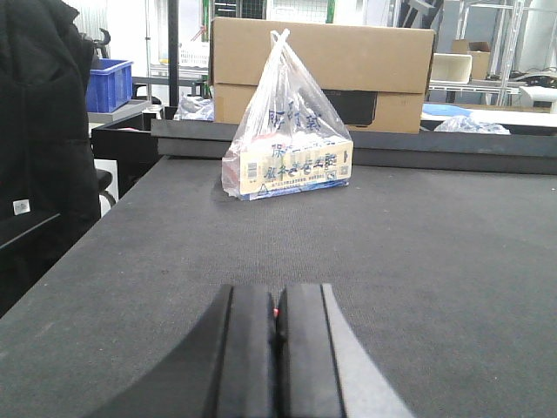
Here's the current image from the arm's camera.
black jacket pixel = 43,131
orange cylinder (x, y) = Orange cylinder not found
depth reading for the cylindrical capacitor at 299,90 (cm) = Cylindrical capacitor not visible
